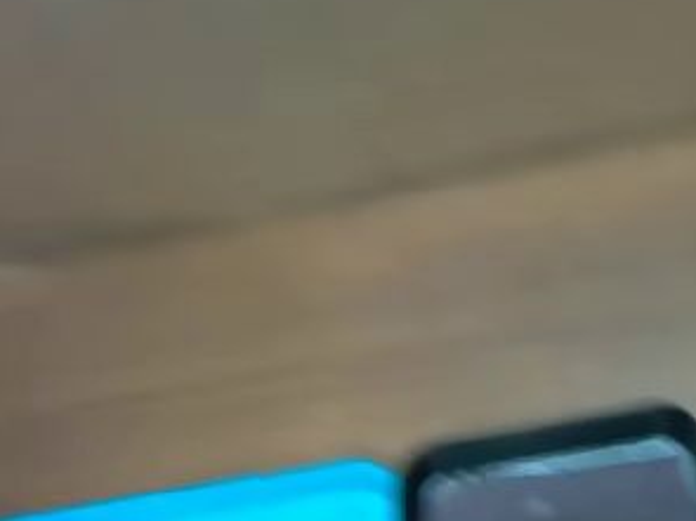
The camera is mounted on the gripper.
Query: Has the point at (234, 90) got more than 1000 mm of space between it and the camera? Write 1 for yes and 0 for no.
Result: 0
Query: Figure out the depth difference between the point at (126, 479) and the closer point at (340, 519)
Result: 92 mm
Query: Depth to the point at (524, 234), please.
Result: 580 mm
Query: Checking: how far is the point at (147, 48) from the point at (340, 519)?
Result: 341 mm
